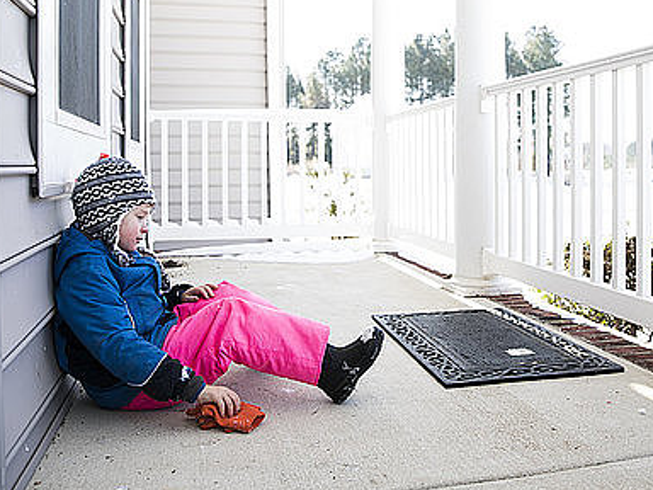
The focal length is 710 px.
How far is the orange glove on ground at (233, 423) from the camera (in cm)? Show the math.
Opposite edges: (187, 415), (265, 415)
Real span ≈ 19.5 cm
Span in pixels = 265 − 187 = 78 px
Depth = focal length × real span / span in pixels = 710 × 19.5 / 78 = 177.5 cm
